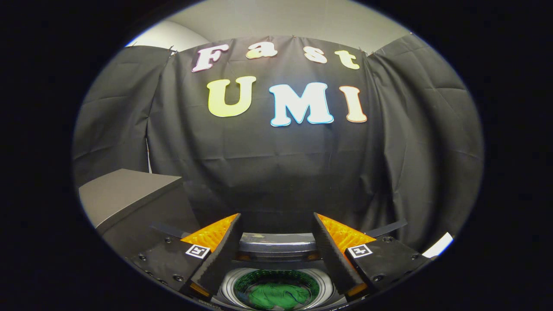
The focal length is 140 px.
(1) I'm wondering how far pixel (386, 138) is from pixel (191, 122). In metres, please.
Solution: 1.221
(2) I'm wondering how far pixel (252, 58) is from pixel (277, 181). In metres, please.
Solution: 1.008
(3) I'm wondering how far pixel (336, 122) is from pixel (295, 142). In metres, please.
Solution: 0.290
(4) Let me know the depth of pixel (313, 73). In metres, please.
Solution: 0.733
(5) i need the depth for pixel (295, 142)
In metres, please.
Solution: 0.779
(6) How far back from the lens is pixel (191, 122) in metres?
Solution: 0.745
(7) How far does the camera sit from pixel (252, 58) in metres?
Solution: 0.741
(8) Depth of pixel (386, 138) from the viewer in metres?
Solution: 0.674
